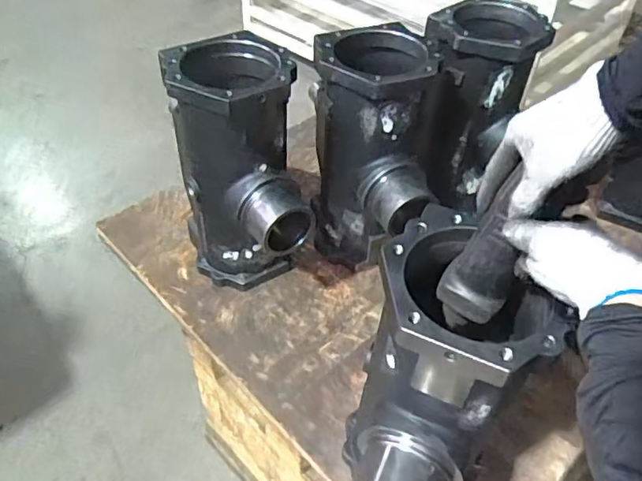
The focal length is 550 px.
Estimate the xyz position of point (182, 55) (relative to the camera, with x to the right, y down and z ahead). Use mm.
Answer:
(-209, -280, 827)

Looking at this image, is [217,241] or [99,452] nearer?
[217,241]

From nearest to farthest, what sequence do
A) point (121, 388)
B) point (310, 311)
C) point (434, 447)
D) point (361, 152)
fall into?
1. point (434, 447)
2. point (361, 152)
3. point (310, 311)
4. point (121, 388)

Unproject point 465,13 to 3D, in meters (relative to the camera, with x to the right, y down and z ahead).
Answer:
(0.264, -0.415, 0.997)

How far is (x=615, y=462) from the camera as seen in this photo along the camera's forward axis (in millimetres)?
304

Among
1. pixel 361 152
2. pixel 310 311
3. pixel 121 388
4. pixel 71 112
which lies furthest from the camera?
pixel 71 112

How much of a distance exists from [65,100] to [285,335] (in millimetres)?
1986

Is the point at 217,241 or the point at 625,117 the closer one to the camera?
the point at 625,117

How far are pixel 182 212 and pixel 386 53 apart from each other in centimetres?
54.5

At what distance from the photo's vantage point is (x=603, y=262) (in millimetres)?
370

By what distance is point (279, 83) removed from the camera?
78.7cm

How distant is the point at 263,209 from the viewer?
0.842 meters

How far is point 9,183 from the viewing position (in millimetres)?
2073

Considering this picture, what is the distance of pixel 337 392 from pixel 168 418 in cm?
63.9

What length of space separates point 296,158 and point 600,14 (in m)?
1.572

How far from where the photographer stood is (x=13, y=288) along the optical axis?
63.52 inches

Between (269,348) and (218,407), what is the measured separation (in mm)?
280

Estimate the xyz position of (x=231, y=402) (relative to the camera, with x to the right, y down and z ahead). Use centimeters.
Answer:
(-17.4, 31.5, 106.1)

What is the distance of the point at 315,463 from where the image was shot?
817mm

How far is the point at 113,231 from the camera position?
3.700 ft

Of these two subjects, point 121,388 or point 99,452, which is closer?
point 99,452

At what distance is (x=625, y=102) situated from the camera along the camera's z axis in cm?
38.0

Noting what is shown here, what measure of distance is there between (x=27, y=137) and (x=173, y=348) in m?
1.316
